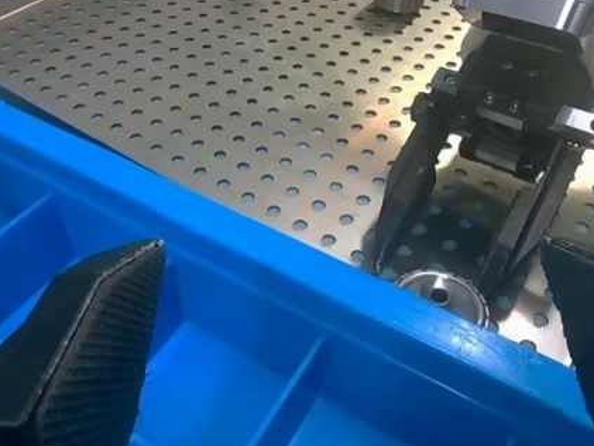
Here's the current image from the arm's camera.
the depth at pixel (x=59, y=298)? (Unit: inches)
roughly 2.9 inches
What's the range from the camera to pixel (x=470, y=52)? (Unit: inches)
roughly 8.9 inches
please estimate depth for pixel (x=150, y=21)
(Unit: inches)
roughly 14.9 inches
